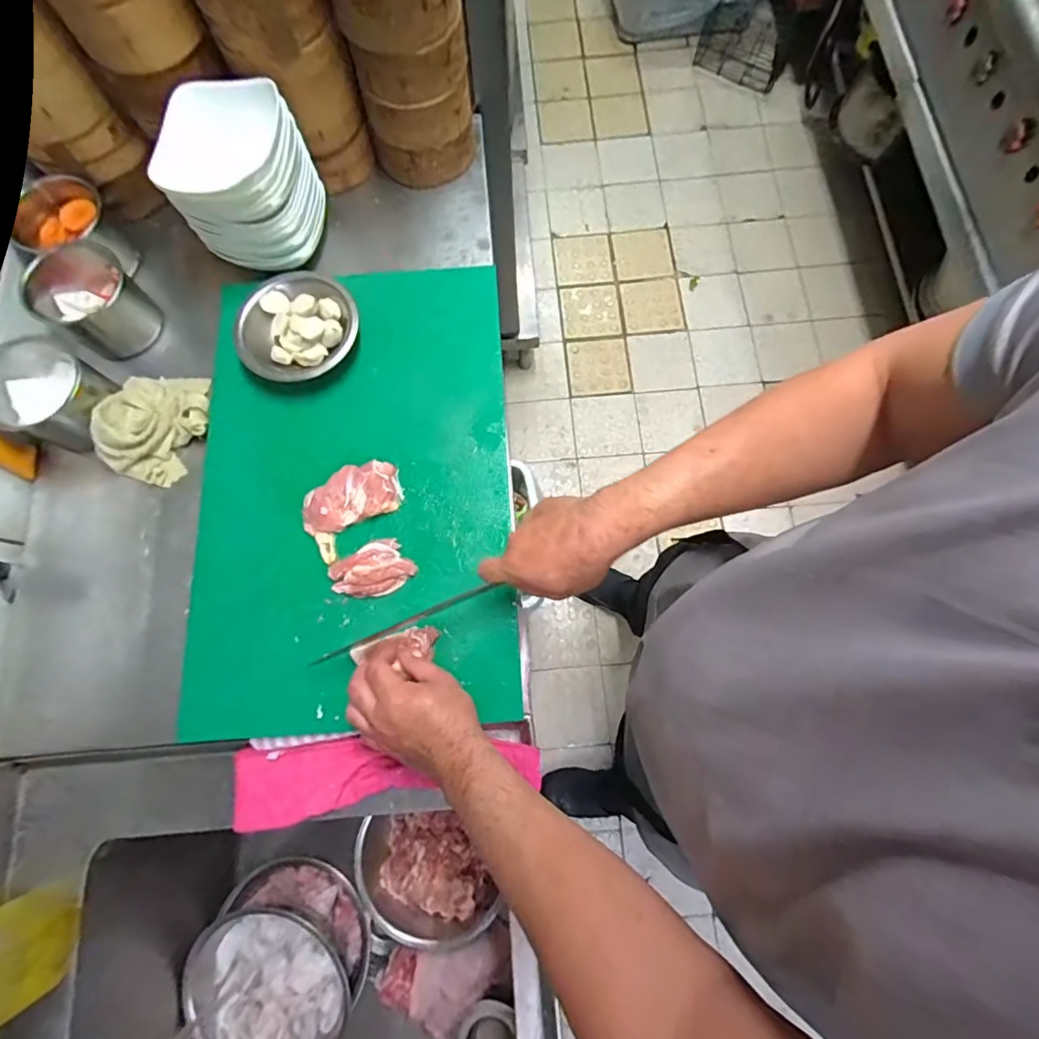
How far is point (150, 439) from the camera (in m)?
0.603
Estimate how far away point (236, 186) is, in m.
0.573
